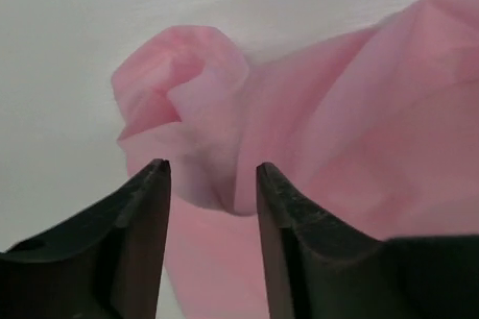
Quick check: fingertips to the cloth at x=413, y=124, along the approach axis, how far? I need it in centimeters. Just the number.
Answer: 10.6
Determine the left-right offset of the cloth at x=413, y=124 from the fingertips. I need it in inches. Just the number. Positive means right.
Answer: 5.6
